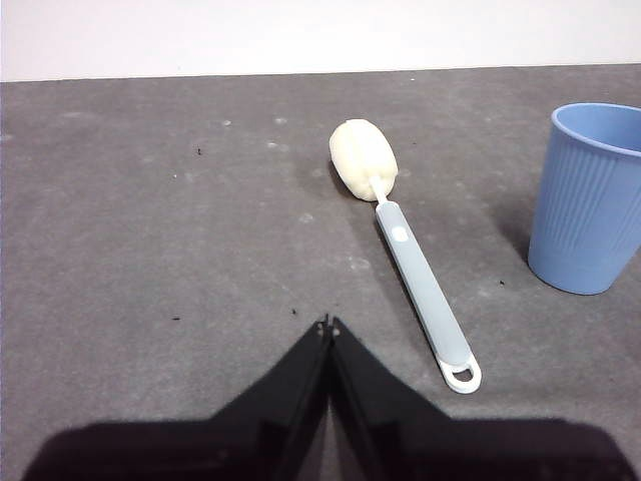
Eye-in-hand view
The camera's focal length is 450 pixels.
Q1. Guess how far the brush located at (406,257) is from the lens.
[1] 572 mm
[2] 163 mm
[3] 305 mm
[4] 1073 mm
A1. 3

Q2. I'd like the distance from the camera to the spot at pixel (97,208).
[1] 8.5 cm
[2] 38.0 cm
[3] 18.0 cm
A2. 2

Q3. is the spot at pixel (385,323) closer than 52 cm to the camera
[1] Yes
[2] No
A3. 1

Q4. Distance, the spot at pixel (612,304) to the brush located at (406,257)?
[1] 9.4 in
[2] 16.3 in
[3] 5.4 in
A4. 3

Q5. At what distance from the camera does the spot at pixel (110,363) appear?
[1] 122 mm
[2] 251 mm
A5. 2

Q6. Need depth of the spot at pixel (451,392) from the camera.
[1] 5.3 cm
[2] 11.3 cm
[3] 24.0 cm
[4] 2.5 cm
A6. 3

